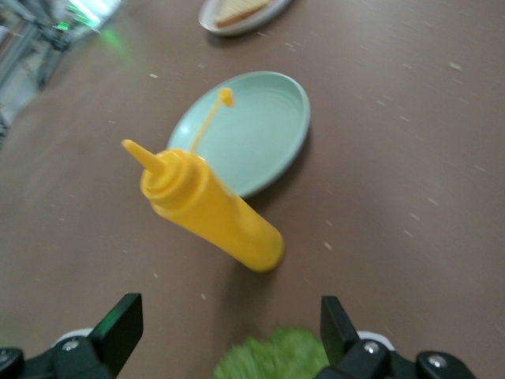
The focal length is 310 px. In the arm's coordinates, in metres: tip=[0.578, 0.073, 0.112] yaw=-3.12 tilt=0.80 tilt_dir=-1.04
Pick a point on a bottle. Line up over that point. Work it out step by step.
Bottle: pixel (179, 183)
Going straight down, the gripper lands at: (304, 328)
Offset right in the picture ~ -0.023 m
Offset up in the picture ~ 0.067 m
Picture right, in the arm's axes = (cos(yaw), sin(yaw)) = (cos(-3.12), sin(-3.12)) = (-1.000, -0.022)
Picture up, in the arm's axes = (-sin(yaw), cos(yaw)) = (0.022, -1.000)
Move = offset right * picture right + offset up * picture up = -0.023 * (-1.000, -0.022) + 0.067 * (0.022, -1.000) = (0.024, -0.066) m
New position = tip + move = (0.578, 0.073) + (0.024, -0.066) = (0.602, 0.007) m
Length of the move = sqrt(0.024**2 + (-0.066)**2) = 0.070 m
Lined up before moving (within 0.02 m)? 0.070 >= 0.02, so no
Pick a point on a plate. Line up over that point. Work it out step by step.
Plate: pixel (253, 140)
Going straight down, the gripper lands at: (304, 328)
Offset right in the picture ~ -0.040 m
Offset up in the picture ~ 0.219 m
Picture right, in the arm's axes = (cos(yaw), sin(yaw)) = (cos(-3.12), sin(-3.12)) = (-1.000, -0.022)
Picture up, in the arm's axes = (-sin(yaw), cos(yaw)) = (0.022, -1.000)
Move = offset right * picture right + offset up * picture up = -0.040 * (-1.000, -0.022) + 0.219 * (0.022, -1.000) = (0.045, -0.218) m
New position = tip + move = (0.578, 0.073) + (0.045, -0.218) = (0.623, -0.145) m
Length of the move = sqrt(0.045**2 + (-0.218)**2) = 0.223 m
Lined up before moving (within 0.02 m)? 0.223 >= 0.02, so no
